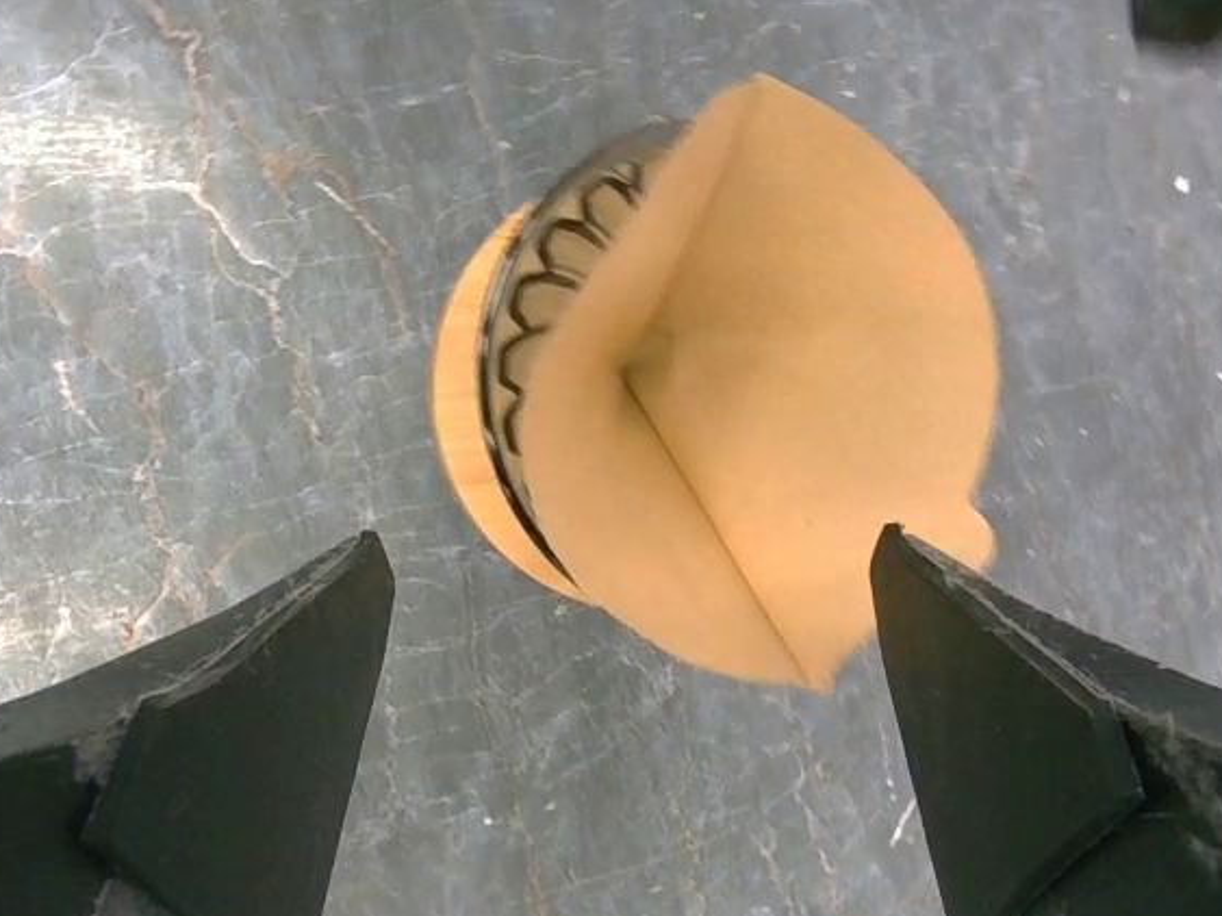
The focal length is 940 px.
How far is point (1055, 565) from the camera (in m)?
0.434
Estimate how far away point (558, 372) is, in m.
0.164
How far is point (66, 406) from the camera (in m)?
0.288
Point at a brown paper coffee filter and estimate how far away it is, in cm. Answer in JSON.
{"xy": [762, 385], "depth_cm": 22.7}
